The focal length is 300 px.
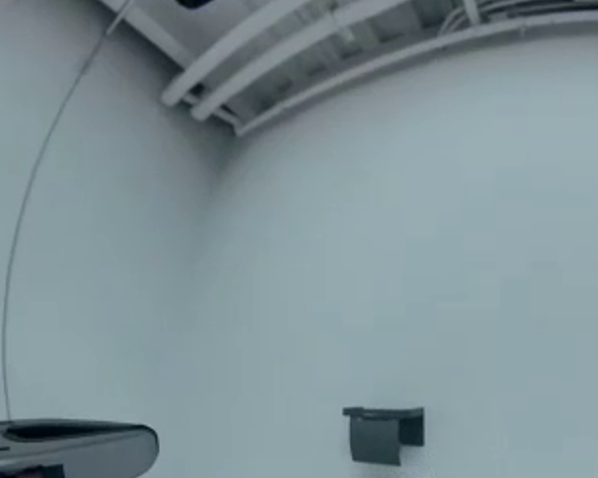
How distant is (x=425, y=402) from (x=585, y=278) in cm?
48.9

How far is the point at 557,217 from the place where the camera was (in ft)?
1.86

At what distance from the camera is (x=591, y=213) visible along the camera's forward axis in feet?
1.68

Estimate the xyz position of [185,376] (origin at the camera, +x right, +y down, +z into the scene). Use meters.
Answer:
(-0.554, 0.588, 1.317)

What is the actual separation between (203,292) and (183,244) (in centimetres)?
32.3

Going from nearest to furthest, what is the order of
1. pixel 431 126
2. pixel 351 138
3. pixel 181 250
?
1. pixel 431 126
2. pixel 351 138
3. pixel 181 250

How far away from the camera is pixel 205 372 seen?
121.4cm

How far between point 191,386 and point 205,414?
0.564ft

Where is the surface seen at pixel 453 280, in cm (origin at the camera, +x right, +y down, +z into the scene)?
(38.2, 9.0, 67.5)

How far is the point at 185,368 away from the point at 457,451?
4.068 feet

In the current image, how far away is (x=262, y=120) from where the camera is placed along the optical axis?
1.75 meters

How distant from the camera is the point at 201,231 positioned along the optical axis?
173.9 cm

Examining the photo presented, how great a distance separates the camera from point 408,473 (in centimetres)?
51.0

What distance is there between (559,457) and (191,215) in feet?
6.09

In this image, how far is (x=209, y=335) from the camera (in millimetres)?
1293

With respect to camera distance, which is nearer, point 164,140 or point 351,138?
point 351,138

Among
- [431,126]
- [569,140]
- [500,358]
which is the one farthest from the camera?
[431,126]

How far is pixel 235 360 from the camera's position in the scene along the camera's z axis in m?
1.10

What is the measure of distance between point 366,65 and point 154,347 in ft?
5.20

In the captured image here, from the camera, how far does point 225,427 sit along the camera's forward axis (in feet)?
3.30

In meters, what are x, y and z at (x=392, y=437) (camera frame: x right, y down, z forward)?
(0.170, 0.403, 0.494)

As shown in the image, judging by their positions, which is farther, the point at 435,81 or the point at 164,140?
the point at 164,140

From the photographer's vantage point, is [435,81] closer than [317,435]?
No
